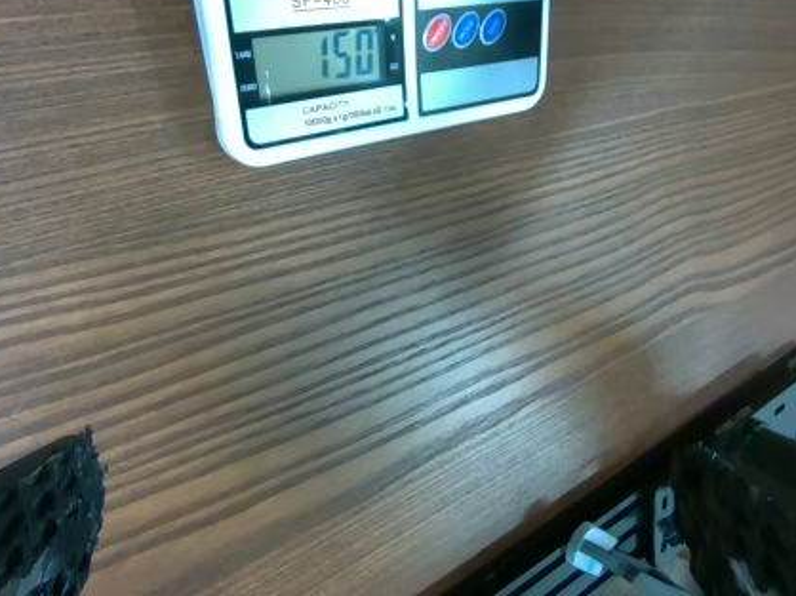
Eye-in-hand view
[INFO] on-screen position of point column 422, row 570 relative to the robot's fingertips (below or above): below
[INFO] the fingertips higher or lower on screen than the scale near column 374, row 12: lower
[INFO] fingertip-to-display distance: 15.7 centimetres
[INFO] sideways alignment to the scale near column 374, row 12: left: 1.0 centimetres
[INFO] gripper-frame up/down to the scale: up: 5.3 centimetres
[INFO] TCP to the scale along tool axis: 16.4 centimetres
